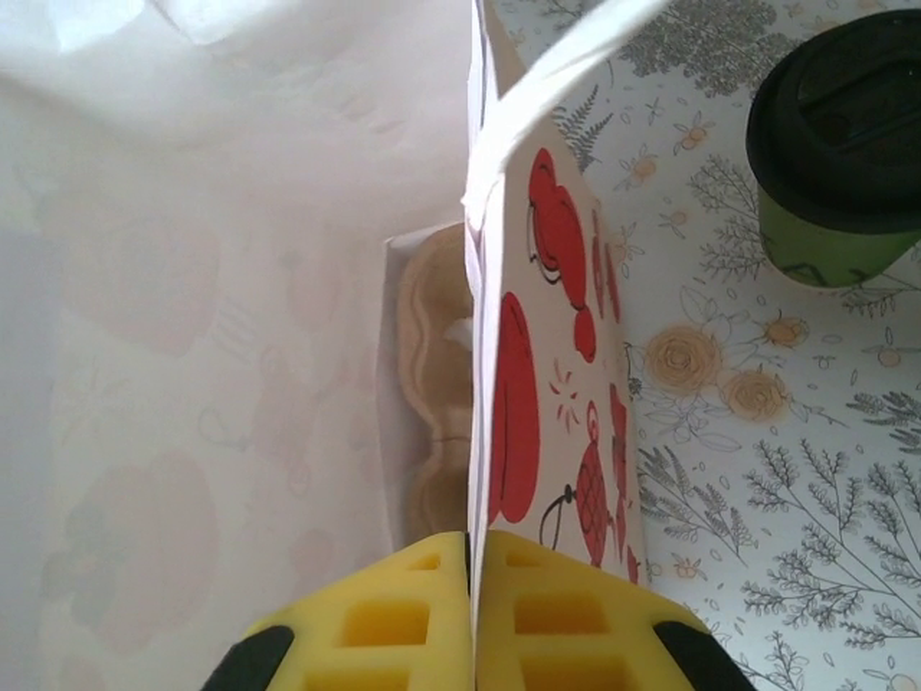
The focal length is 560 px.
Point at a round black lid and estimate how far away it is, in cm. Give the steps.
Position in the image: (832, 140)
Endpoints: (833, 29), (833, 226)
Apparent size = 226 - 29 = 197 px
Real size: about 7.6 cm
Depth = focal length * real size / apparent size = 560 * 7.6 / 197 = 21.6 cm
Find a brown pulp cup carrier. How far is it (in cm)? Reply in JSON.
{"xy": [436, 366], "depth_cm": 30.1}
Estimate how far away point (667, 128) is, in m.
0.36
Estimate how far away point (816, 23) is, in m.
0.34
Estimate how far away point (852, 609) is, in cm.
25.7
